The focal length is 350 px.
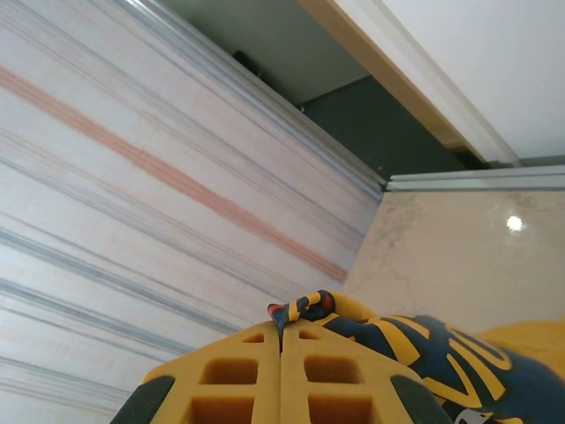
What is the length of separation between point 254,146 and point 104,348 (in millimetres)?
495

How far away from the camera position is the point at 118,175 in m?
0.64

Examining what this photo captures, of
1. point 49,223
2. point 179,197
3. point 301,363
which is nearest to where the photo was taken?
point 301,363

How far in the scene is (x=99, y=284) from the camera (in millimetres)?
634

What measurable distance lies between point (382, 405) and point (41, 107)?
2.305ft

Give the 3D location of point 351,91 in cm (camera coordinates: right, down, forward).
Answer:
(64.6, -107.0, 313.7)

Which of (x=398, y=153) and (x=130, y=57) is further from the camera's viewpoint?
(x=398, y=153)

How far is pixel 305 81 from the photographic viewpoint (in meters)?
3.49

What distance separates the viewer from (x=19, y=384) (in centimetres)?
58.6

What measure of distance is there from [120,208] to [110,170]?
0.235ft

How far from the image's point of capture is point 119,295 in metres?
0.65

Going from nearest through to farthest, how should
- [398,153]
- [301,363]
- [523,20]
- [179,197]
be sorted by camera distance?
[301,363]
[523,20]
[179,197]
[398,153]

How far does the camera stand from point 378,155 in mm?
2317

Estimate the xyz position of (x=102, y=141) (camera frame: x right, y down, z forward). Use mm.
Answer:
(-321, -123, 625)

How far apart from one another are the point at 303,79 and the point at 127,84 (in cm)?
307.4

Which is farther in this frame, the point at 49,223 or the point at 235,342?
the point at 49,223

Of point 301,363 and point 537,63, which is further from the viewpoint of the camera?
point 537,63

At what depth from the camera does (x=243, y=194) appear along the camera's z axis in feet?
2.48

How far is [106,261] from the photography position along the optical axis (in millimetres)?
638

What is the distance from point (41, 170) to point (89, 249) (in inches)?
6.16

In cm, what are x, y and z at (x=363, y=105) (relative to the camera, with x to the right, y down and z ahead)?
(67.3, -84.6, 281.7)

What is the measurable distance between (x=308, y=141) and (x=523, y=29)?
452 millimetres

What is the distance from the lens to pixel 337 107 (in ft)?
10.55
